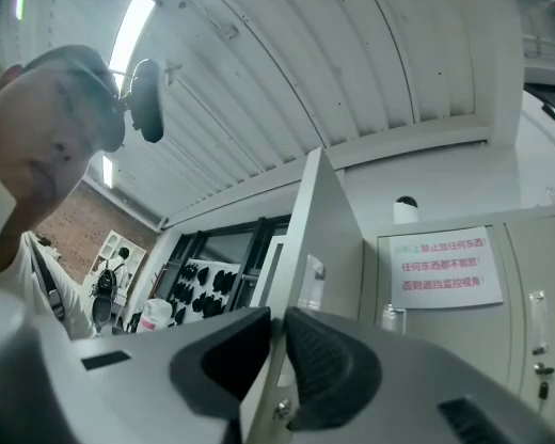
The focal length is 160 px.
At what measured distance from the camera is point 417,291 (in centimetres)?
21.7

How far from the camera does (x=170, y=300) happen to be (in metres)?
2.264

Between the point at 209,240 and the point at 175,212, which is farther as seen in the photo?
the point at 175,212

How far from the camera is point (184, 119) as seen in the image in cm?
133.3

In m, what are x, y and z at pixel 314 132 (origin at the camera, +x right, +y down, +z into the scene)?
(0.296, -0.722, 1.198)

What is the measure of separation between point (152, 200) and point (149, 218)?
0.818m

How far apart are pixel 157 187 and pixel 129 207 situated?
5.272 feet

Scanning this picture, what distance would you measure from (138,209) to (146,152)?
8.065 feet

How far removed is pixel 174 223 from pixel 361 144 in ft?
12.564

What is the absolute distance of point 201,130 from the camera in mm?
1424

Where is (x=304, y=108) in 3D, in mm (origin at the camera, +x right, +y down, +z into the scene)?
(201, -844, 1051)

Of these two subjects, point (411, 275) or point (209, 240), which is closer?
point (411, 275)

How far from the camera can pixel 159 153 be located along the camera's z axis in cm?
182.4

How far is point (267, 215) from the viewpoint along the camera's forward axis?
183.7 centimetres

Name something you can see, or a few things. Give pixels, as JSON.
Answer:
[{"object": "printed notice", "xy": [446, 269]}]

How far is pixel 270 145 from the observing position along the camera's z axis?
1.414 m

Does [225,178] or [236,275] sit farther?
[225,178]

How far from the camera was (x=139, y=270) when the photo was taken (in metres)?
3.259
